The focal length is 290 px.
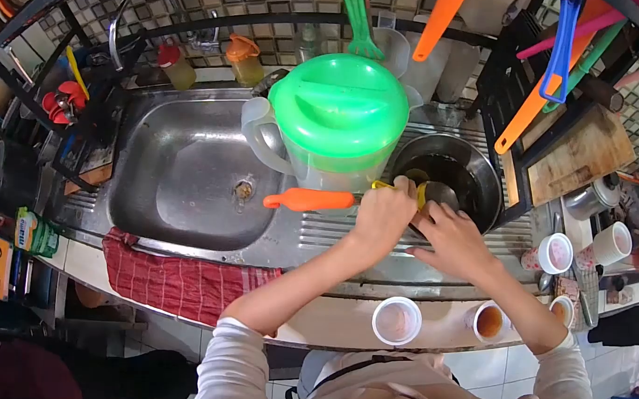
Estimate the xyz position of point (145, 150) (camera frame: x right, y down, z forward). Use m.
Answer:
(-0.504, -0.137, 0.710)

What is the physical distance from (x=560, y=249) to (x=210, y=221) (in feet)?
2.52

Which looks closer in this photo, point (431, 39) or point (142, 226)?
point (431, 39)

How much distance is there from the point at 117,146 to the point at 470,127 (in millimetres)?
902

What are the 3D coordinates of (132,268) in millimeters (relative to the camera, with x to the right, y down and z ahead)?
(-392, 143, 493)

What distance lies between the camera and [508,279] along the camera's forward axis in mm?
292

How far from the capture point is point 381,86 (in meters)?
0.30

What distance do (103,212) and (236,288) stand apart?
1.375 ft

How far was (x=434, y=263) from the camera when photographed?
13.78 inches

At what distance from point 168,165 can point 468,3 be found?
2.624 ft

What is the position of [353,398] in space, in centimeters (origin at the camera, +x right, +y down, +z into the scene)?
(2.8, 19.8, 23.3)

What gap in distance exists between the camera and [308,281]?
0.32 meters

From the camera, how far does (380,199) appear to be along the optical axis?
341 mm

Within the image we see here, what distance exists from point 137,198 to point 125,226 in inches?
3.66

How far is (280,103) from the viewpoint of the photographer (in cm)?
31.5

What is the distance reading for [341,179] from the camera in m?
0.39

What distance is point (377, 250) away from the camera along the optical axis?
12.68 inches

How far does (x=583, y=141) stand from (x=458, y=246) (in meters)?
0.26

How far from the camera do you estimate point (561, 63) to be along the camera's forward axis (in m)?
0.12
